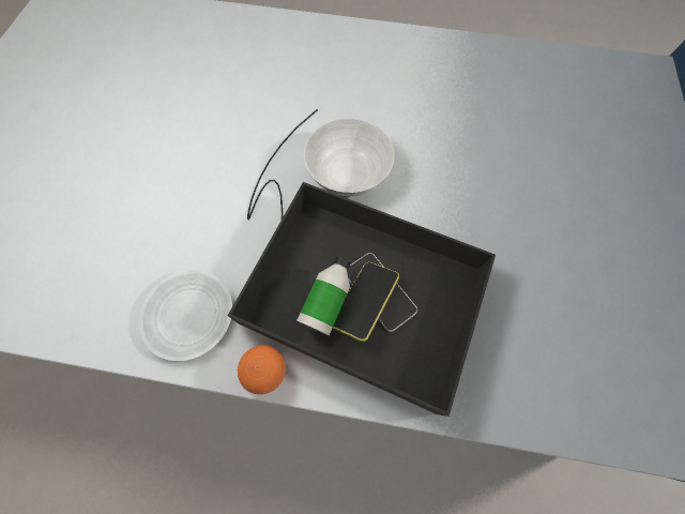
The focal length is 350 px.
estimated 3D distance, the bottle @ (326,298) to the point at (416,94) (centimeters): 61.4
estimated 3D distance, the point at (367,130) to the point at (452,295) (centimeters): 40.7
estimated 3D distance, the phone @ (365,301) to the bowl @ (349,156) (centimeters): 35.9
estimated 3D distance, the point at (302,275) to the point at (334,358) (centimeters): 17.5
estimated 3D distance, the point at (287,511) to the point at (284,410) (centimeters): 29.1
